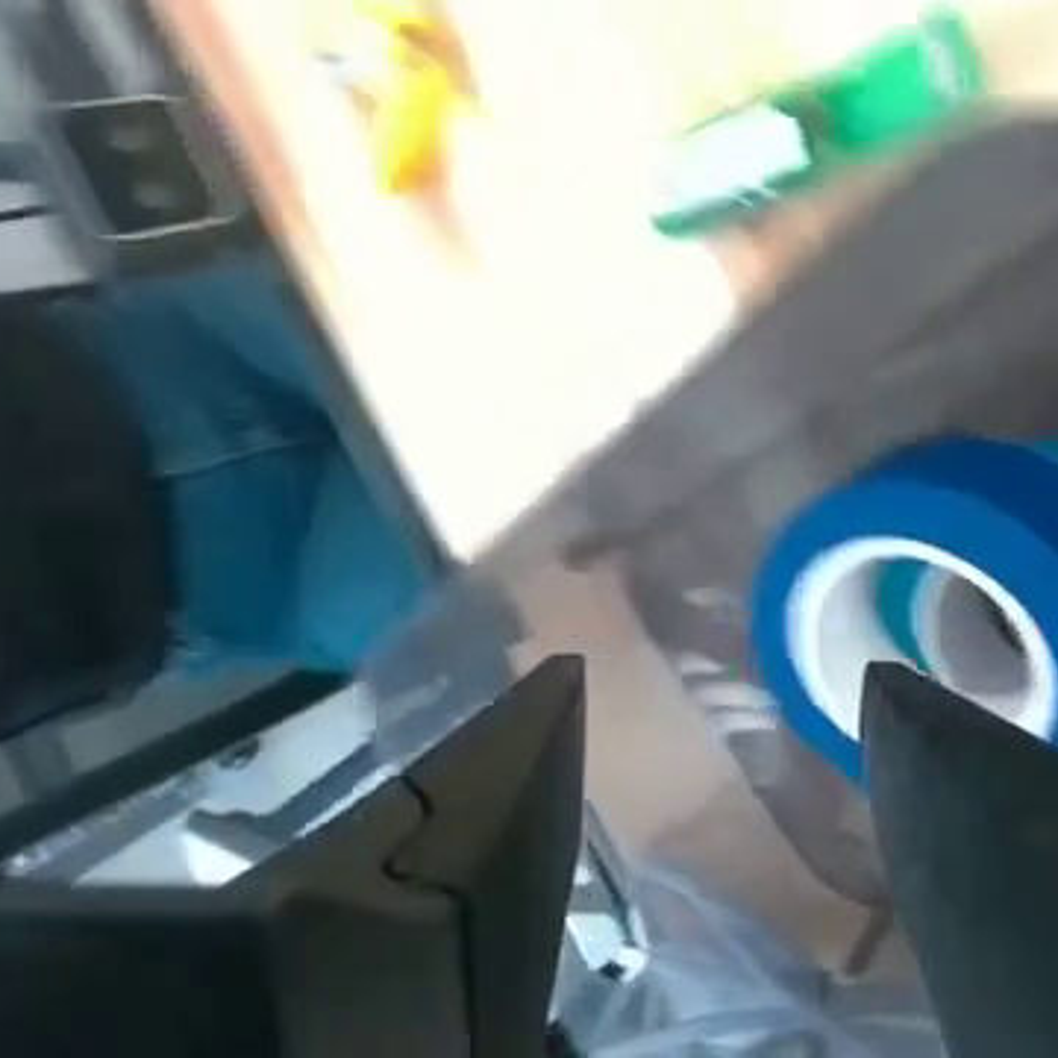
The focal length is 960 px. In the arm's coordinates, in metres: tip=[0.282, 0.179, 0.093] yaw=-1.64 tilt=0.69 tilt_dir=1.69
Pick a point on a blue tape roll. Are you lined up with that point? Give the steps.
Blue tape roll: pixel (971, 509)
Where the gripper would land if lowered straight down: (904, 545)
Error right in the picture ≈ 0.008 m
Error up in the picture ≈ 0.008 m
Picture right, in the arm's axes = (cos(yaw), sin(yaw)) = (cos(-1.64), sin(-1.64)) = (-0.069, -0.998)
Picture up, in the arm's axes = (-sin(yaw), cos(yaw)) = (0.998, -0.069)
Move = error right · picture right + error up · picture up = 0.008 · (-0.069, -0.998) + 0.008 · (0.998, -0.069) = (0.007, -0.009) m
New position = tip + move = (0.282, 0.179) + (0.007, -0.009) = (0.289, 0.170) m
Length of the move = √(0.007² + (-0.009)²) = 0.011 m
Lined up (within 0.02 m)? 0.011 < 0.02, so yes
